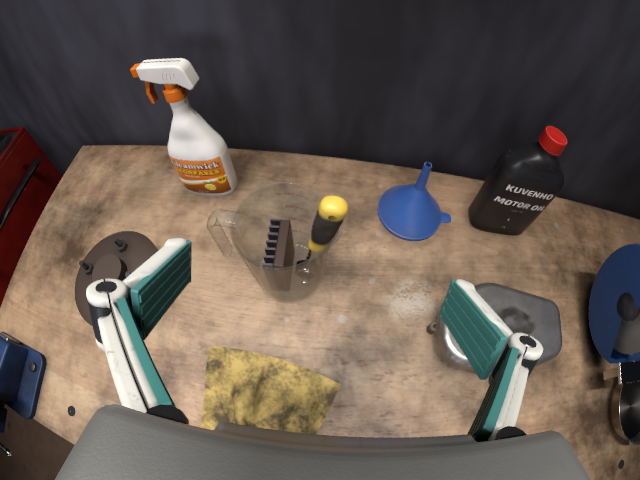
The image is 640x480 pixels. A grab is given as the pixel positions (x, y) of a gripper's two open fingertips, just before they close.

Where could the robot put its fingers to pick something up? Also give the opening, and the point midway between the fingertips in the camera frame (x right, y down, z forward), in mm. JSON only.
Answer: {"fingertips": [[393, 172], [448, 195]], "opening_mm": 90, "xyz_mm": [152, -84, 467]}

